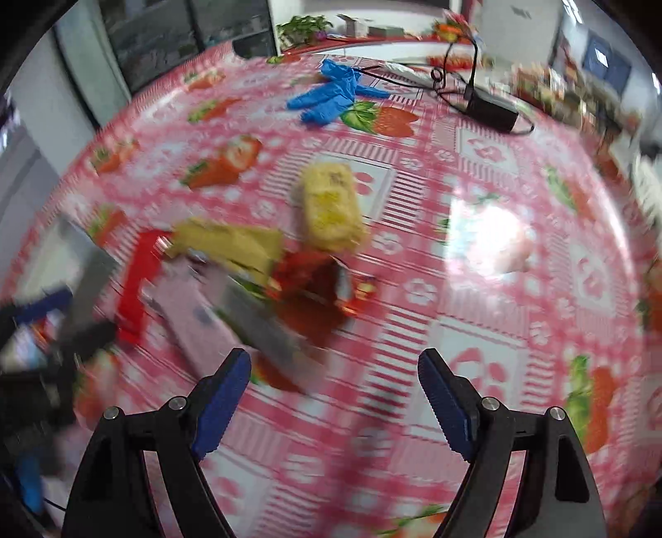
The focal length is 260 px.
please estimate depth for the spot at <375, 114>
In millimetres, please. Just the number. 242
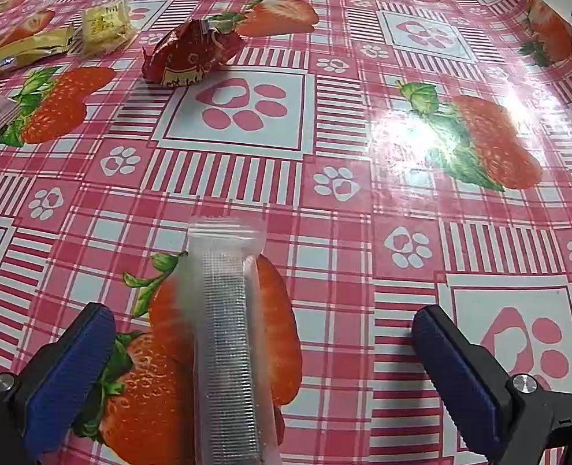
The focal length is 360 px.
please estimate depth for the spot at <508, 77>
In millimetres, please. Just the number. 206
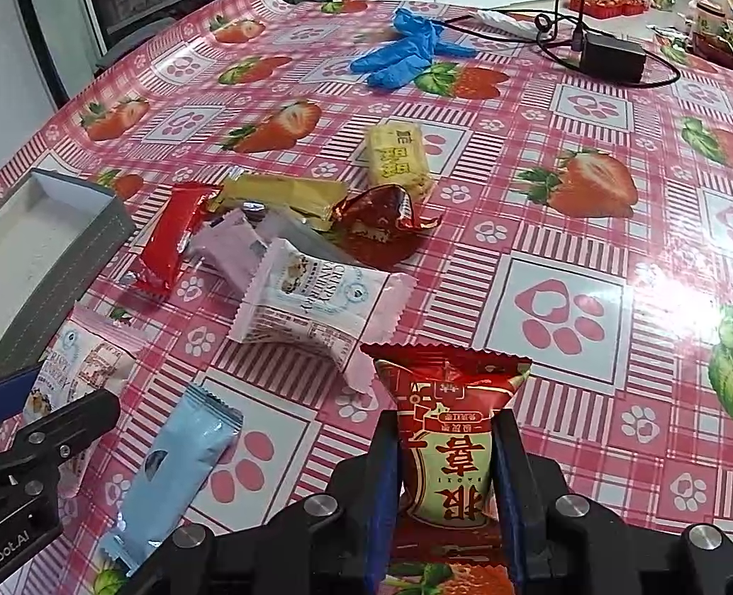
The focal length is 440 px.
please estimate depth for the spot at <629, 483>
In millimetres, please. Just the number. 146
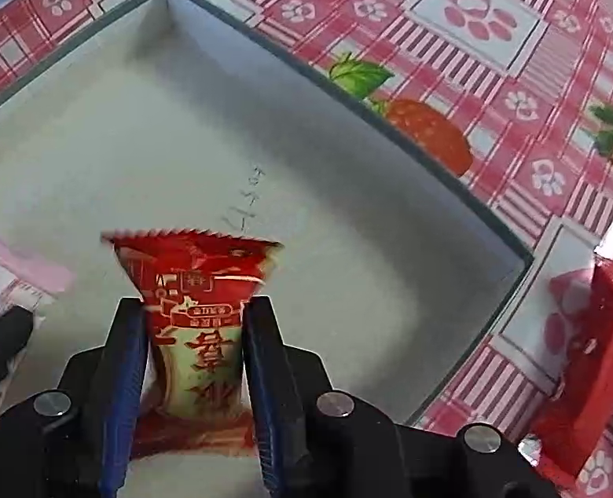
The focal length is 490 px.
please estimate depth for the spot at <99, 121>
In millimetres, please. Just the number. 207
